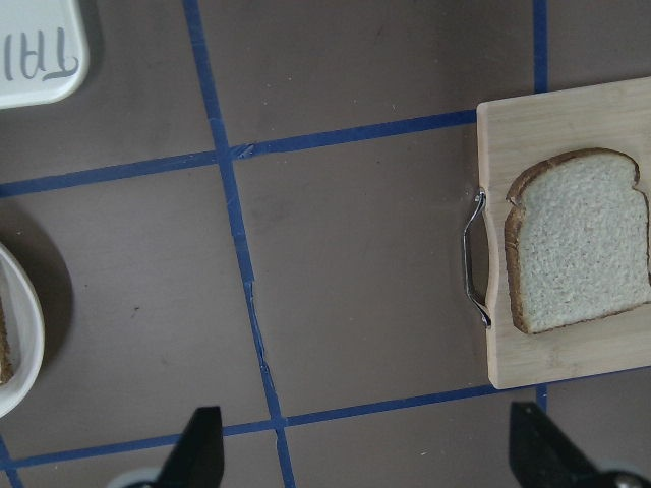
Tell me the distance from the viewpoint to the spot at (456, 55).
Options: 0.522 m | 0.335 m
0.335 m
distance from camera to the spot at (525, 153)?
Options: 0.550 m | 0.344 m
0.344 m
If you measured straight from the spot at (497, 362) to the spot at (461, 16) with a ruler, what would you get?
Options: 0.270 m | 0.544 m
0.270 m
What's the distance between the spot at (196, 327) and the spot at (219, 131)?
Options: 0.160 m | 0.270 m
0.160 m
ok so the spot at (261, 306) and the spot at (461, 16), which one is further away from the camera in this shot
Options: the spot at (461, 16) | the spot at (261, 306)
the spot at (261, 306)
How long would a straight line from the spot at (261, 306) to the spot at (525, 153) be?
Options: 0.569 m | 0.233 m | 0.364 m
0.233 m
